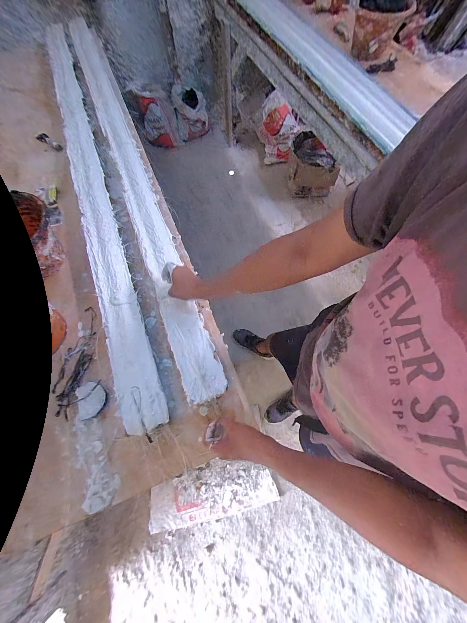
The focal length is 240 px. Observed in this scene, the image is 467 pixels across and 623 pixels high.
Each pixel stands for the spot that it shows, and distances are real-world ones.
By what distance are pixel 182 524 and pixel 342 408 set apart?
4.151 feet

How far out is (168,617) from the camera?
1.018 metres

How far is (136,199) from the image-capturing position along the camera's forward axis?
2.592 ft

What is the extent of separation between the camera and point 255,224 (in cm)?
174.9

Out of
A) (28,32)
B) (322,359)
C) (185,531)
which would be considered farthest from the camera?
(28,32)

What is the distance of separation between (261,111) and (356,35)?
95.2cm

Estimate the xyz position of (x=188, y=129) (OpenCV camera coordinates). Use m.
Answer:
(-0.400, -1.613, 2.105)

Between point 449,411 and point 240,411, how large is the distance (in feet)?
1.441

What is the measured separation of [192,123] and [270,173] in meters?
0.912

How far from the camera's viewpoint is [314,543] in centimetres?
112.4

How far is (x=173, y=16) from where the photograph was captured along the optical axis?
5.091ft

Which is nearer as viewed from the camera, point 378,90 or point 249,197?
point 378,90

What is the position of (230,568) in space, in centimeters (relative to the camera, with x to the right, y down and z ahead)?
(-1.3, 116.0, 107.5)

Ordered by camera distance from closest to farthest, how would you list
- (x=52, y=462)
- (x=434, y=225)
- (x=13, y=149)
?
1. (x=434, y=225)
2. (x=52, y=462)
3. (x=13, y=149)

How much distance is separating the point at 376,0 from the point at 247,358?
67.65 inches

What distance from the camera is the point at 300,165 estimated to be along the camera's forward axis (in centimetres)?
162.6

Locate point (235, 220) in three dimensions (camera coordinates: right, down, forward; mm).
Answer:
(17, -673, 1762)

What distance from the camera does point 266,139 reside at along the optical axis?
1974mm

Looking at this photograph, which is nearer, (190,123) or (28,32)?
(28,32)

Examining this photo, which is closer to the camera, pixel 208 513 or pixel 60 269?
pixel 60 269

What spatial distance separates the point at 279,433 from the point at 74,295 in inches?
46.29

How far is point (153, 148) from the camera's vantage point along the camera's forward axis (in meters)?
1.971

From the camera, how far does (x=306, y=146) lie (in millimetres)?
1678
